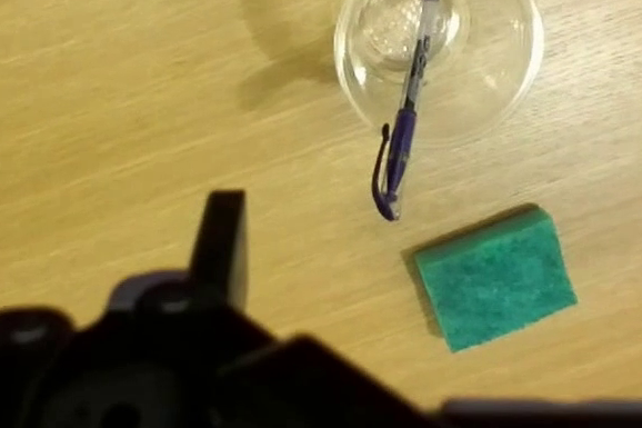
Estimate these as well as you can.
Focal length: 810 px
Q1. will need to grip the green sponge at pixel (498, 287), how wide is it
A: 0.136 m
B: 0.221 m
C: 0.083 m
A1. C: 0.083 m

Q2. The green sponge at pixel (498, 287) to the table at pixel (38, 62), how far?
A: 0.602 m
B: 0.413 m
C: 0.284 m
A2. C: 0.284 m

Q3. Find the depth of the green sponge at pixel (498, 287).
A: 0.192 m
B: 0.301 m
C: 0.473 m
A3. C: 0.473 m

